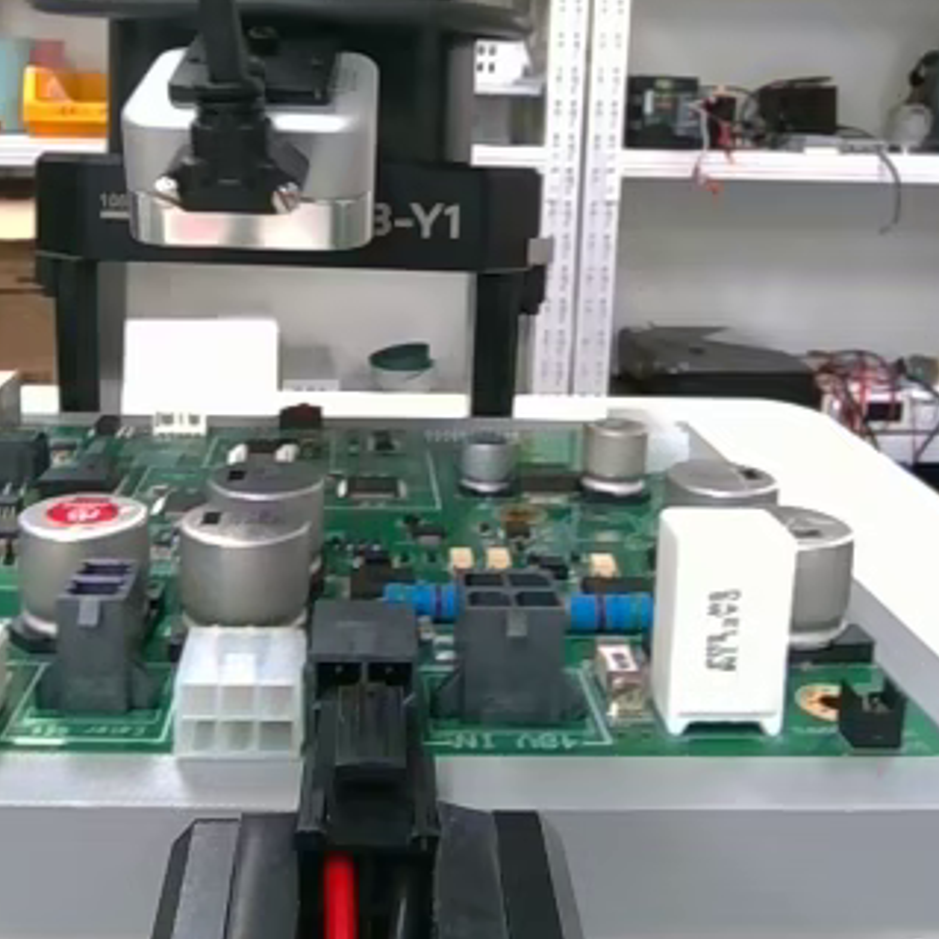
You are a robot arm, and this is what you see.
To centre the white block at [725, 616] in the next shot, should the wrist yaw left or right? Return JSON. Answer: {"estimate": "right"}
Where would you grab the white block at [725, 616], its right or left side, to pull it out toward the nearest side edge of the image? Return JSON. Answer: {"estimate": "right"}
